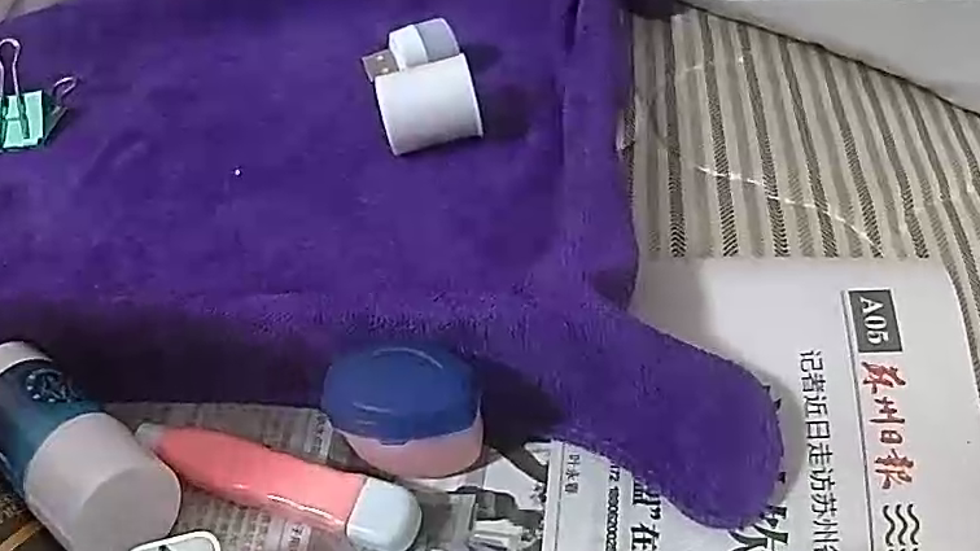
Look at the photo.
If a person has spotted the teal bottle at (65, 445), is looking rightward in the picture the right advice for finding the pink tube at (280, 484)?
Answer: yes
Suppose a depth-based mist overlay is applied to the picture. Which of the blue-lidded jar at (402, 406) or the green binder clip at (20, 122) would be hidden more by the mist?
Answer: the green binder clip
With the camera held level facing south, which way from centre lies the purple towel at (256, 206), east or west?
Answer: east
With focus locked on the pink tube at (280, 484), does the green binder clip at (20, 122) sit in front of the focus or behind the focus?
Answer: behind the focus
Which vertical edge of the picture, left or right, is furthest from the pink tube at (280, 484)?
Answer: right
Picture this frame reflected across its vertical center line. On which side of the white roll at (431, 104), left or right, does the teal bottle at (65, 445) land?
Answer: right
